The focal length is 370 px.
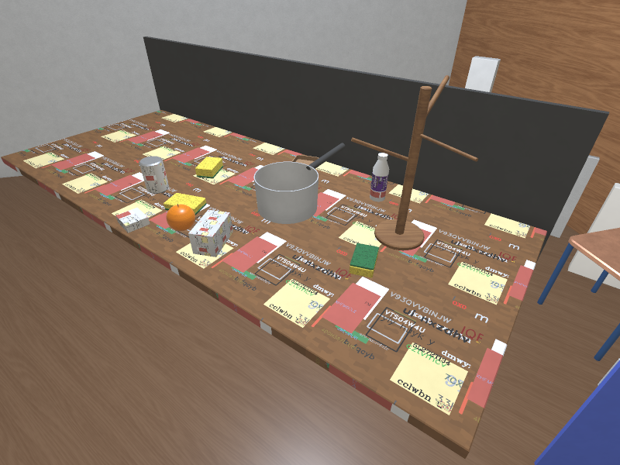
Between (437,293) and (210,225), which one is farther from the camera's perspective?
(210,225)

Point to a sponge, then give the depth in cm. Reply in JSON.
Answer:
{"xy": [209, 167], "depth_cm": 134.1}

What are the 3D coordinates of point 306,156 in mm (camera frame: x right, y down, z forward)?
(-14, -307, 1471)

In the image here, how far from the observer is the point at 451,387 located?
2.248 feet

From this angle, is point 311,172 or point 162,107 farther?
point 162,107

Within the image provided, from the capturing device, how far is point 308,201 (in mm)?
1102

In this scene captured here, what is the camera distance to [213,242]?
95.9 cm

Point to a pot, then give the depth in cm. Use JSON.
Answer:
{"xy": [286, 180], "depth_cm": 124.6}

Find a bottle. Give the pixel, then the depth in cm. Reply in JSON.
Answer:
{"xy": [380, 178], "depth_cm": 117.7}

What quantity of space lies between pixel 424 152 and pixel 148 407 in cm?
153.6

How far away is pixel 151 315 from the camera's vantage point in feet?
6.577

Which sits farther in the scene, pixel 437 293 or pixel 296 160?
pixel 296 160

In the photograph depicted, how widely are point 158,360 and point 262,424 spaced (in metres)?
0.615

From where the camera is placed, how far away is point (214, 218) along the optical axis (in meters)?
1.016

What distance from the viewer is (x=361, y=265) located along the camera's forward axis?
915 millimetres

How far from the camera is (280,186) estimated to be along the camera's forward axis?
4.110 ft

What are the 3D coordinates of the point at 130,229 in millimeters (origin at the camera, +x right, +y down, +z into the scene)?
(-528, -10, 1074)

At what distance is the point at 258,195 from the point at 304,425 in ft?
3.339

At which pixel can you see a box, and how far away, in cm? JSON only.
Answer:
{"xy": [211, 233], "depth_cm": 95.7}

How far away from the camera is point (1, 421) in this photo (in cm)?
153.1

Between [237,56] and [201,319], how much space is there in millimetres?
1322
